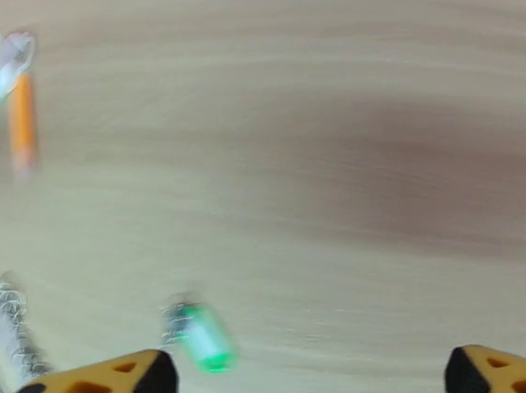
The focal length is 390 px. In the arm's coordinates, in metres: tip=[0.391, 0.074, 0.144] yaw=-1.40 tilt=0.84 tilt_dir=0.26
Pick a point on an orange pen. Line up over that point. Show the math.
Orange pen: pixel (22, 136)
Going straight down, the gripper lands at: (334, 344)
Error right in the image ≈ -0.281 m
Error up in the image ≈ 0.156 m
Image right, in the arm's axes = (cos(yaw), sin(yaw)) = (cos(-1.40), sin(-1.40)) = (0.170, -0.985)
Image up, in the arm's axes = (-sin(yaw), cos(yaw)) = (0.985, 0.170)
Move = error right · image right + error up · image up = -0.281 · (0.170, -0.985) + 0.156 · (0.985, 0.170) = (0.106, 0.303) m
Goal = tip + move = (0.391, 0.074) + (0.106, 0.303) = (0.497, 0.377) m
Length of the move = √(0.106² + 0.303²) = 0.321 m
Lined up already (within 0.02 m)? 0.321 ≥ 0.02, so no
